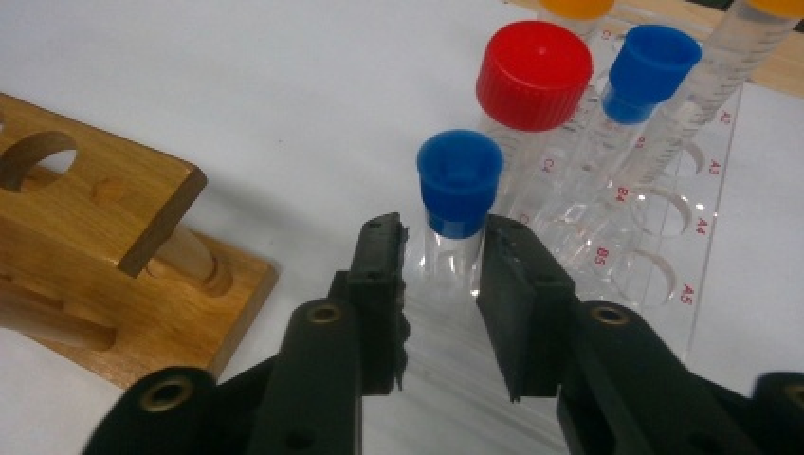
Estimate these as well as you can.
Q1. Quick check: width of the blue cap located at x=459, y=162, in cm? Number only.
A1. 1.2

